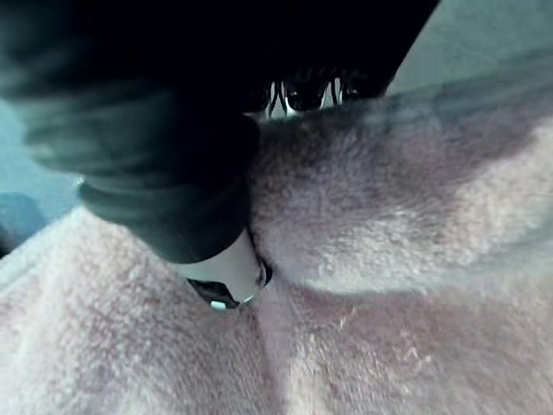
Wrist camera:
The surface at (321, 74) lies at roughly 0.073 metres from the camera.
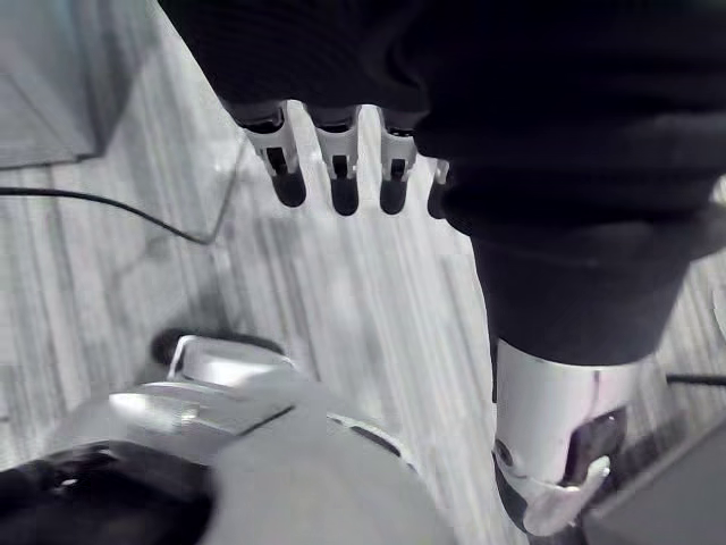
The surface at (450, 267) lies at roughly 0.849 metres from the camera.
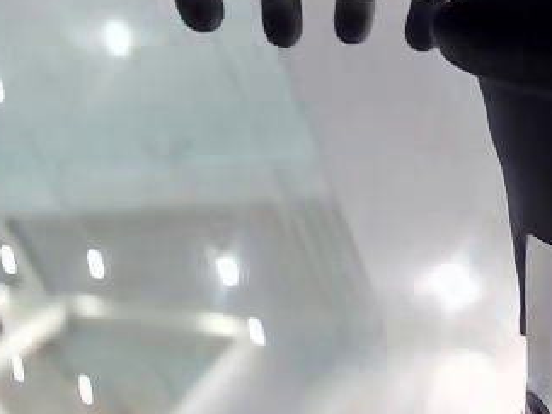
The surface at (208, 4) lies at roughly 0.152 metres from the camera.
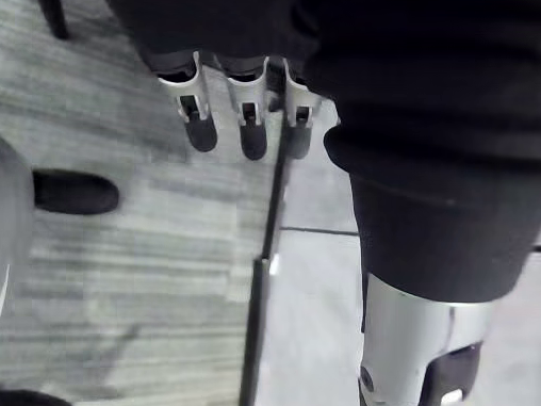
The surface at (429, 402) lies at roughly 0.074 metres from the camera.
